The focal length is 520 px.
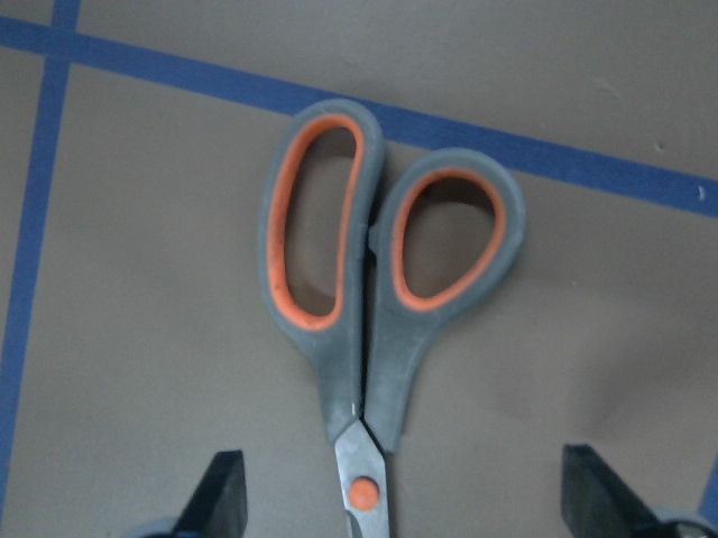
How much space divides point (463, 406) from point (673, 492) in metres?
0.065

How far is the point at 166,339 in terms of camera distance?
0.179m

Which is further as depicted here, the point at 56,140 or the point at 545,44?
the point at 56,140

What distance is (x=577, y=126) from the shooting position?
0.486 feet

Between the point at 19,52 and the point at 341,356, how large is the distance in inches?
6.01

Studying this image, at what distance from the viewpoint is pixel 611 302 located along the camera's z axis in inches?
5.95

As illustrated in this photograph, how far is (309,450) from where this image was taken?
17.4 cm

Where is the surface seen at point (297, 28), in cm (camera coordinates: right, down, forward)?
(-1.9, -7.5, 16.0)

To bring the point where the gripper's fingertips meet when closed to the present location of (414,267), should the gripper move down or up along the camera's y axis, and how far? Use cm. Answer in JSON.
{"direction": "up", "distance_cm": 5.9}

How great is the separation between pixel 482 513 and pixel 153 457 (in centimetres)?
11.5

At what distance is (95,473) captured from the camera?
19.1 centimetres

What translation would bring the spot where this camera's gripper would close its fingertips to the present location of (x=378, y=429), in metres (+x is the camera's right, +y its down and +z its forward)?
(-0.006, -0.007, 0.006)

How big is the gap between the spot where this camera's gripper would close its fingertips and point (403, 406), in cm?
1.5

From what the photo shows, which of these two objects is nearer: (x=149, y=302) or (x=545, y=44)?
(x=545, y=44)

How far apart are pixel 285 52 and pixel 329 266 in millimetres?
68

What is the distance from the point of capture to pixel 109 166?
0.580 ft

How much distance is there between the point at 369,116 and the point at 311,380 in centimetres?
8.6

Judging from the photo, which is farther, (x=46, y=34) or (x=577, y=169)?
(x=46, y=34)

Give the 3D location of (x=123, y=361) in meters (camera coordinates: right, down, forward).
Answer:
(-0.083, 0.032, 0.184)

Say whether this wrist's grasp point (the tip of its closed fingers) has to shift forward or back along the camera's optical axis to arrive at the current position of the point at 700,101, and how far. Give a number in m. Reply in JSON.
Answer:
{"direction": "back", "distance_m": 0.019}

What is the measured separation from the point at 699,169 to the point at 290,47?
0.124 meters

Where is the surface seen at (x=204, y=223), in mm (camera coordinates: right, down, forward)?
(-52, -16, 172)

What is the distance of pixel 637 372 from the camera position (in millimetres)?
152

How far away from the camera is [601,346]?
153 mm

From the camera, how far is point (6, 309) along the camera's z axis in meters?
0.191
